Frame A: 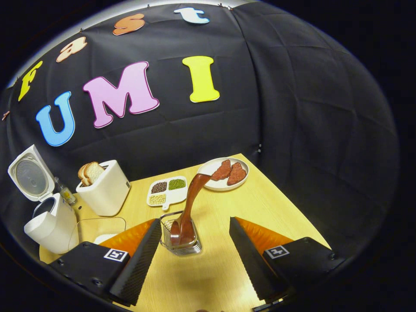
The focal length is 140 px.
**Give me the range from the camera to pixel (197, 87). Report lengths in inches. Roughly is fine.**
24

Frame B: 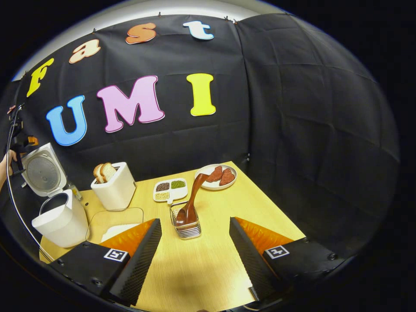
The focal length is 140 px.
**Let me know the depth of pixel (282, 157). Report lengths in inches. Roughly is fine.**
31

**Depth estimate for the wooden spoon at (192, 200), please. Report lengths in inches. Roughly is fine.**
15

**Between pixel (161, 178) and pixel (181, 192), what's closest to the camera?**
pixel (181, 192)

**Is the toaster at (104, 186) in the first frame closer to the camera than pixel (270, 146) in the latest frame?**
yes

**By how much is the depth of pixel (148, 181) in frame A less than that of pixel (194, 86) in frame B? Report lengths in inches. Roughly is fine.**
6

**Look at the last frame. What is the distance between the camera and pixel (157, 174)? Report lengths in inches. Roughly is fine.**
32

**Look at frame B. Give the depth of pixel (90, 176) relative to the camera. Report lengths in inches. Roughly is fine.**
25

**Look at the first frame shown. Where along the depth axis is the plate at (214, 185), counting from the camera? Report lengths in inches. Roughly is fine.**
19

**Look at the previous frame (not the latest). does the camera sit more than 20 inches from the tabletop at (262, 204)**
no

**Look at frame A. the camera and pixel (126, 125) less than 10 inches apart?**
no

